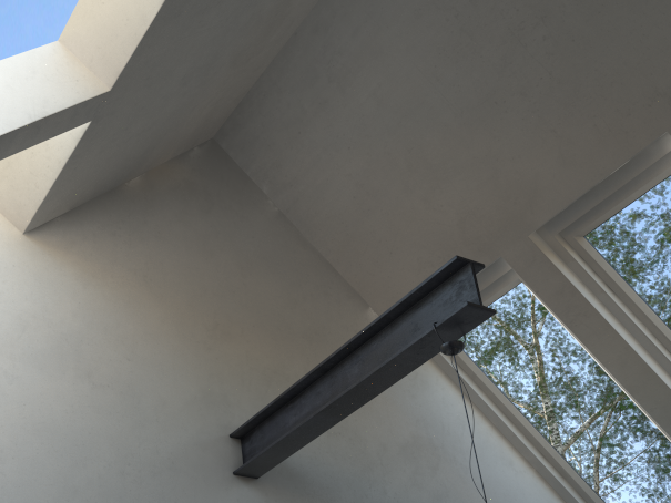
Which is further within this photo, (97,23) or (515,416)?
(515,416)

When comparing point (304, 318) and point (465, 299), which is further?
point (304, 318)

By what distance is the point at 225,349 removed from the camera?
4.82m

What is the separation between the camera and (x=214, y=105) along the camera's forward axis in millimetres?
5151

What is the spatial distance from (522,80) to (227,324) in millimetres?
1771

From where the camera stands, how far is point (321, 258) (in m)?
5.64

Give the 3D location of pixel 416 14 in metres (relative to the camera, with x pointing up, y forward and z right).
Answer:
(1.07, 4.84, 0.37)

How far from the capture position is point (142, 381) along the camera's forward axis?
4393 millimetres

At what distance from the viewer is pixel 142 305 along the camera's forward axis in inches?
183

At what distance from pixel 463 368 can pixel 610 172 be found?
1.50 m

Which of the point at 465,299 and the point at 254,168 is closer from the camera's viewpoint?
the point at 465,299

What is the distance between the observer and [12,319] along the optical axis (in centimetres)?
415

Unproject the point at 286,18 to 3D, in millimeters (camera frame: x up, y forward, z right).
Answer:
(1095, 4861, -232)

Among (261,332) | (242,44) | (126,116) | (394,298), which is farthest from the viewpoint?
(394,298)

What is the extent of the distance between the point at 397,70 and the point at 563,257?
48.4 inches

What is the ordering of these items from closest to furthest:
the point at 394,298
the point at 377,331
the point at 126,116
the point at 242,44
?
the point at 377,331 < the point at 126,116 < the point at 242,44 < the point at 394,298

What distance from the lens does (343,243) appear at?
557cm

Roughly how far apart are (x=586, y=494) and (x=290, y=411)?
228 cm

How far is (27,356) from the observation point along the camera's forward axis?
409 cm

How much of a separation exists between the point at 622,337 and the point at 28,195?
2946mm

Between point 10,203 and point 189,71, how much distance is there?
1008 mm

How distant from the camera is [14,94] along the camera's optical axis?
11.6 ft

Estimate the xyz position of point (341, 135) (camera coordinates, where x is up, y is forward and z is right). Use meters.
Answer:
(0.59, 5.29, 0.03)
